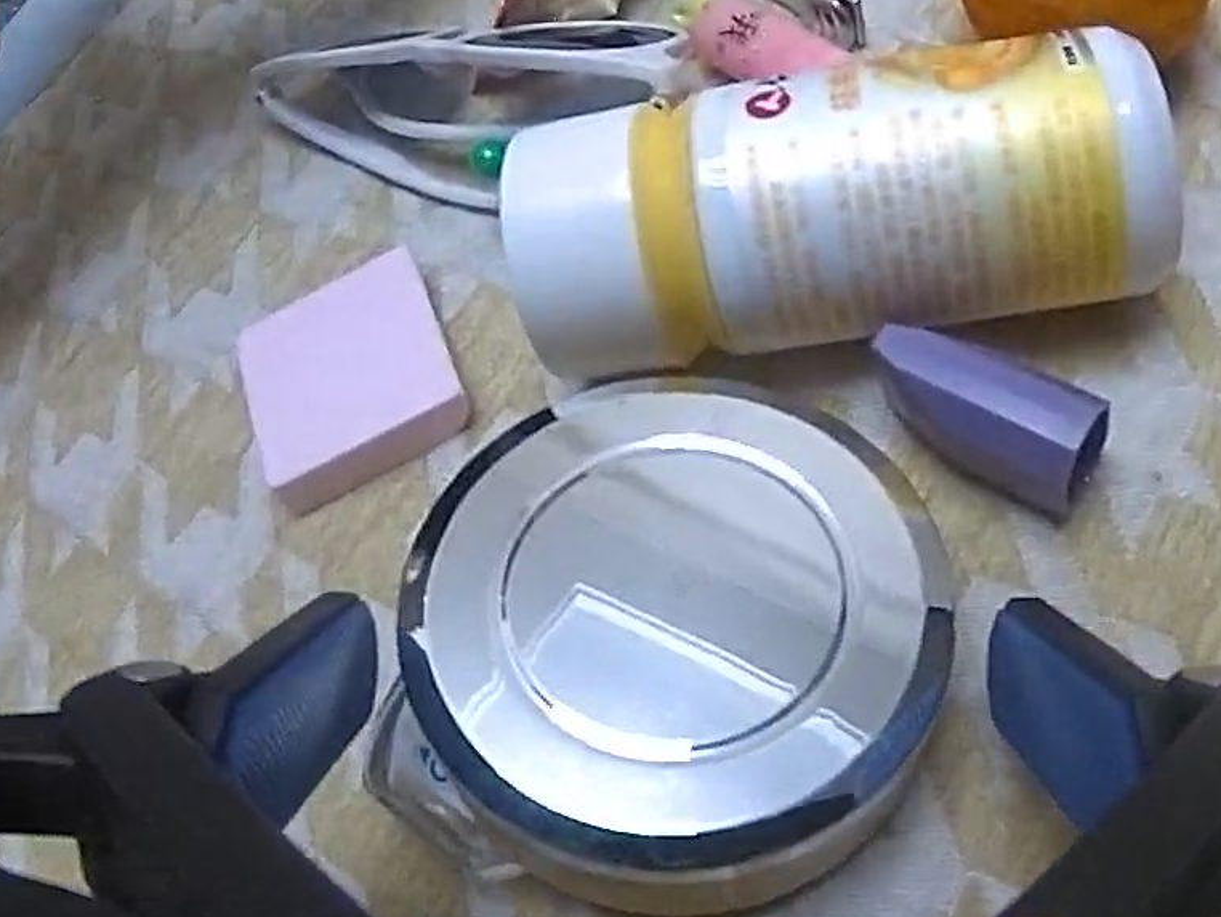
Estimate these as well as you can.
Give your best guess for how wide the white bottle is. In centimetres, please. No need to be exact.
Answer:
Around 4 centimeters across.
Estimate the physical length of the purple cap from the picture. In centimetres, please. No need to be exact.
Answer:
I make the purple cap about 4 centimeters.
Figure out the length of the white bottle. In centimetres, please. No need to be exact.
Answer:
I'd guess 11 centimeters.
For this image, determine the depth of the round silver tin. In centimetres, please. No need to be exact.
Answer:
The round silver tin sits about 16 centimeters away.
